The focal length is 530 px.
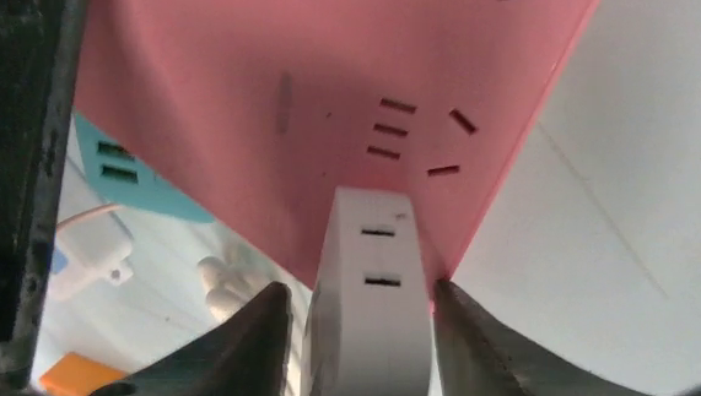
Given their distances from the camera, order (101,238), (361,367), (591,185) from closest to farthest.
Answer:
(361,367) < (591,185) < (101,238)

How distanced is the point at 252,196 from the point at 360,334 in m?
0.049

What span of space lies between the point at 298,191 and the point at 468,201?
0.131 feet

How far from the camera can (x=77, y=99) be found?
122mm

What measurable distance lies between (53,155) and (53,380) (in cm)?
43.5

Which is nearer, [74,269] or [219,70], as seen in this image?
[219,70]

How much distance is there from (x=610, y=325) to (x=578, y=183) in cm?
4.9

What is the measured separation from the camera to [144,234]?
27.7 cm

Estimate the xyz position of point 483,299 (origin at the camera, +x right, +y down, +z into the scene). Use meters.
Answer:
(0.045, 0.035, 0.176)

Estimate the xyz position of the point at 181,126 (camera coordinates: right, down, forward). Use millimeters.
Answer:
(-39, -16, 123)

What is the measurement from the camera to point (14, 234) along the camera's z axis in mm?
89

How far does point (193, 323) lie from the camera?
0.995 feet

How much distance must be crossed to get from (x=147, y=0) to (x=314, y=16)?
1.34 inches

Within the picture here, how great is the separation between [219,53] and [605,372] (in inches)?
5.83

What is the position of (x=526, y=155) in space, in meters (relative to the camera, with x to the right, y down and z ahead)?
(0.048, -0.011, 0.142)

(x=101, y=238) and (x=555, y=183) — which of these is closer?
(x=555, y=183)

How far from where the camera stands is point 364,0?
0.339 ft

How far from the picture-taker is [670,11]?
0.109 metres

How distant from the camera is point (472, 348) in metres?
0.103

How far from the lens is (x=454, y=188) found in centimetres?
12.2

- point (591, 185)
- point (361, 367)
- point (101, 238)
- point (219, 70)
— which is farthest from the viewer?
point (101, 238)

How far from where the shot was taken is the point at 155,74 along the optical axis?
0.387ft

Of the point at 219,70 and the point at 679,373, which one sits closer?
the point at 219,70
